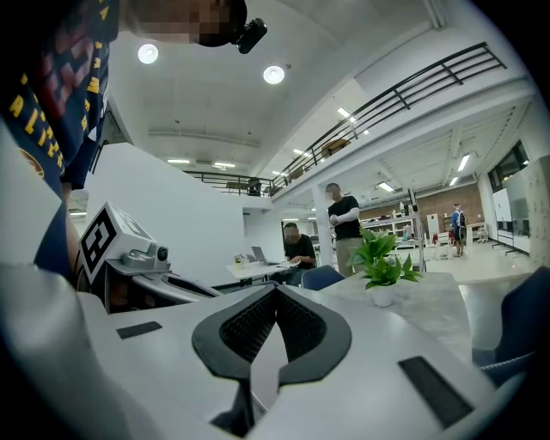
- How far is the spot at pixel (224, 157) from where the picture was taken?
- 6.696 metres
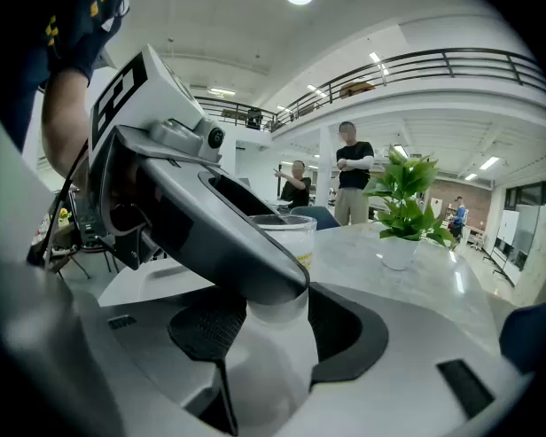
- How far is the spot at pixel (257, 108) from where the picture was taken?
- 4.057 metres
